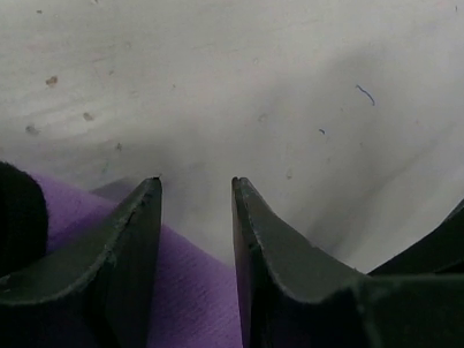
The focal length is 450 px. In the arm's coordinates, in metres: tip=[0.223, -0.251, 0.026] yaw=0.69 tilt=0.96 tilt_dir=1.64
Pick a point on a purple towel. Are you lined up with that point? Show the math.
Purple towel: pixel (195, 341)
Where the gripper would land if lowered straight down: (163, 172)
Gap right in the picture ≈ 0.002 m
Gap up in the picture ≈ -0.059 m
Picture right, in the arm's axes = (cos(yaw), sin(yaw)) = (cos(0.69), sin(0.69)) = (0.771, 0.637)
Picture up, in the arm's axes = (-sin(yaw), cos(yaw)) = (-0.637, 0.771)
Move = gap right * picture right + gap up * picture up = 0.002 * (0.771, 0.637) + (-0.059) * (-0.637, 0.771) = (0.039, -0.044) m
Target = tip + move = (0.223, -0.251) + (0.039, -0.044) = (0.262, -0.295) m
Distance to move = sqrt(0.039^2 + (-0.044)^2) = 0.059 m
Lined up (within 0.02 m)? 0.059 >= 0.02, so no
